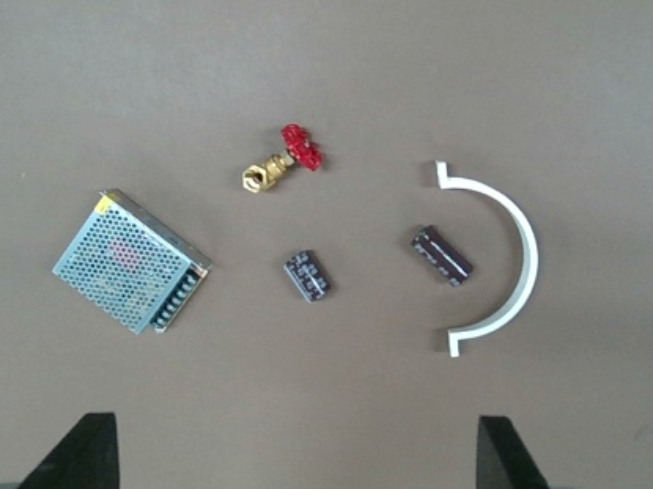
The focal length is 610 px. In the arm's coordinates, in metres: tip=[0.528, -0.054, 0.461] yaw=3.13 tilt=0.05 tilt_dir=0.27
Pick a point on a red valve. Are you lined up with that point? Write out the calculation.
Red valve: pixel (301, 145)
Where the gripper would land: (349, 232)
Offset right in the picture ≈ -0.042 m
Offset up in the picture ≈ 0.090 m
Picture right, in the arm's axes = (cos(yaw), sin(yaw)) = (cos(3.13), sin(3.13)) = (-1.000, 0.012)
Picture up, in the arm's axes = (-sin(yaw), cos(yaw)) = (-0.012, -1.000)
Move = offset right × picture right + offset up × picture up = -0.042 × (-1.000, 0.012) + 0.090 × (-0.012, -1.000) = (0.041, -0.091) m
Goal = tip + move = (0.528, -0.054) + (0.041, -0.091) = (0.569, -0.145) m
Length of the move = √(0.041² + (-0.091)²) = 0.100 m
Lined up (within 0.02 m)? 0.100 ≥ 0.02, so no
